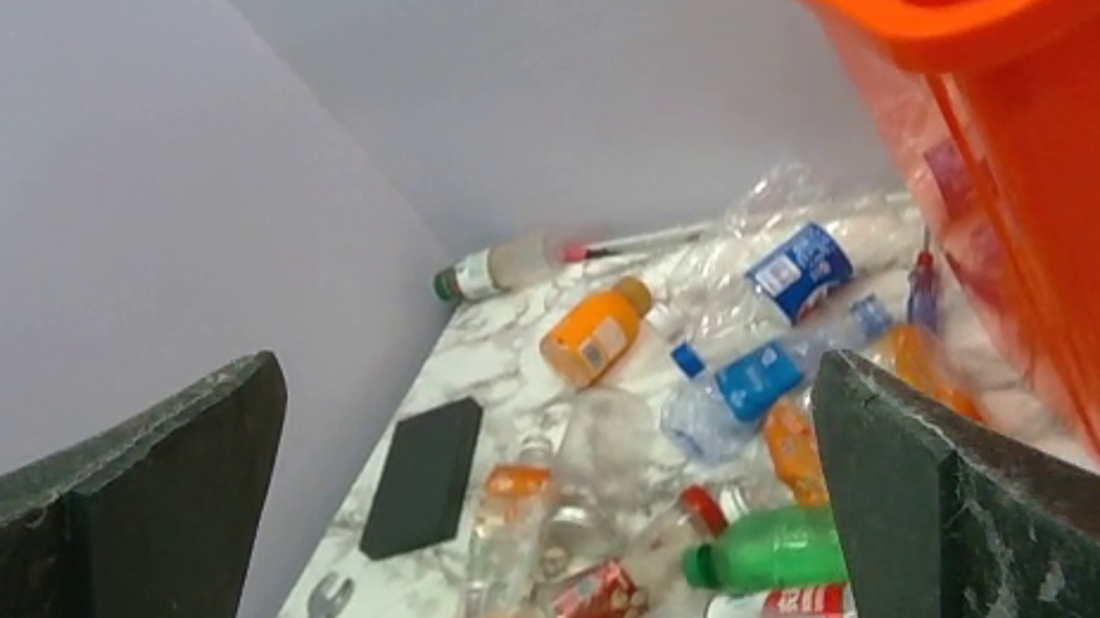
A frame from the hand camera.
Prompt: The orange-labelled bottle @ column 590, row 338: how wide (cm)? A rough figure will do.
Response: 6 cm

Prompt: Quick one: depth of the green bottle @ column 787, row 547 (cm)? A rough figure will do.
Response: 60 cm

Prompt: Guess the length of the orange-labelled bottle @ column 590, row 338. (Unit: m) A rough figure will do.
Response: 0.12 m

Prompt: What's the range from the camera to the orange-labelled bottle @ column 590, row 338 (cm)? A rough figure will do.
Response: 88 cm

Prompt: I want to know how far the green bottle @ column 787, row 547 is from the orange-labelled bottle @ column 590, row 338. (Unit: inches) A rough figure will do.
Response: 13 in

